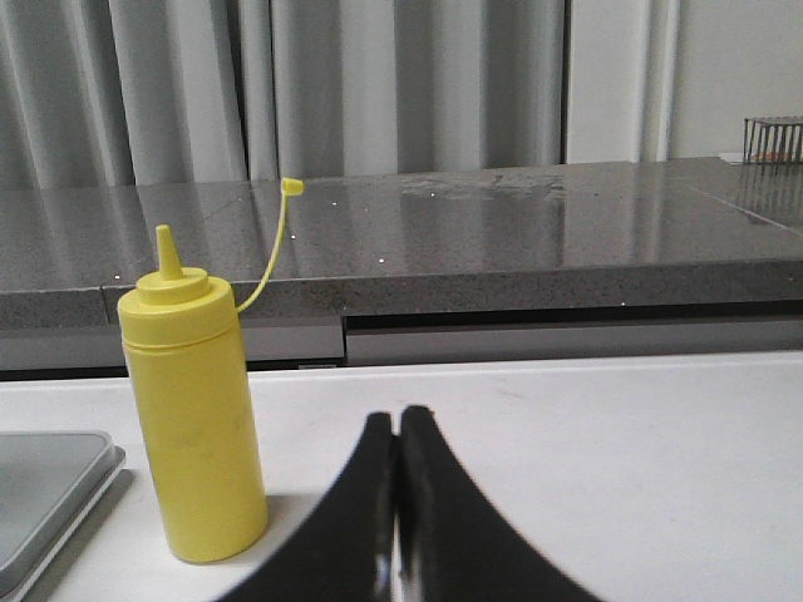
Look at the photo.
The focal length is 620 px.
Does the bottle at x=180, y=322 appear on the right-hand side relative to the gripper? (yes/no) no
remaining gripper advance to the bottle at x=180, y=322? 0.200 m
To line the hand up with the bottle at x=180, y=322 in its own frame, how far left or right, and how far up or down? left by 0.119 m, then down by 0.062 m
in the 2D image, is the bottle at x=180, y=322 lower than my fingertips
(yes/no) no
